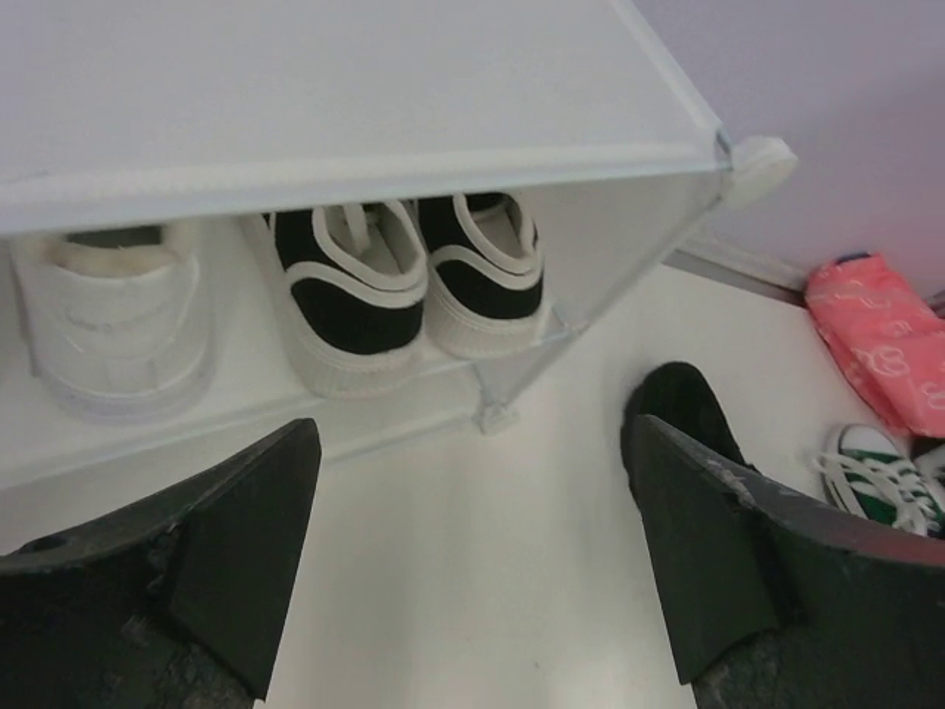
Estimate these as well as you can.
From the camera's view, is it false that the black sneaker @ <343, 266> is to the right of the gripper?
Yes
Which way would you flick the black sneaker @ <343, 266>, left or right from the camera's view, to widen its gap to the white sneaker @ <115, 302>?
Right
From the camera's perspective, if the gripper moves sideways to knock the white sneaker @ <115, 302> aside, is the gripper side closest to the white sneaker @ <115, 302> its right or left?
Left
